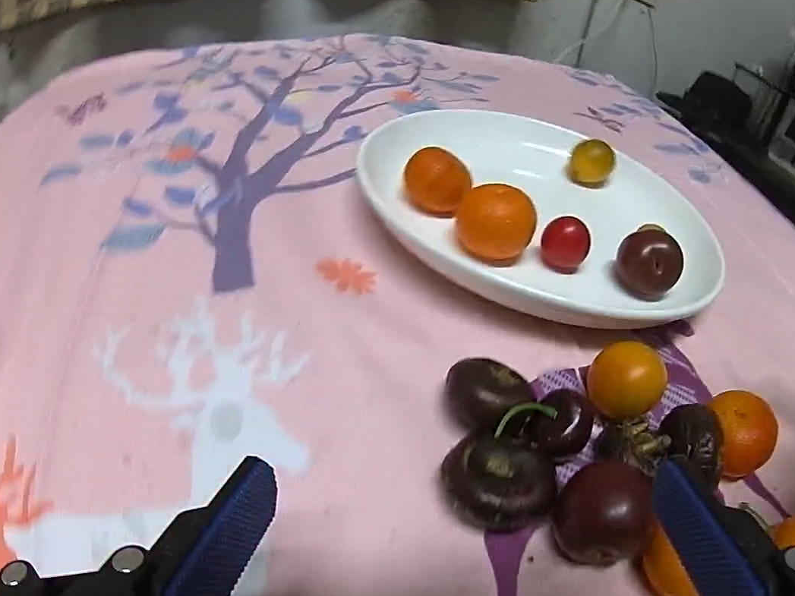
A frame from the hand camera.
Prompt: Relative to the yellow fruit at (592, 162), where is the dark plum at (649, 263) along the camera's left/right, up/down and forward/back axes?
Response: right by 2mm / down by 98mm / back by 100mm

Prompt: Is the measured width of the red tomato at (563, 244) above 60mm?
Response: no

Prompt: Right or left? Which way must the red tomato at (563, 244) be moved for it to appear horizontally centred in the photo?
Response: left

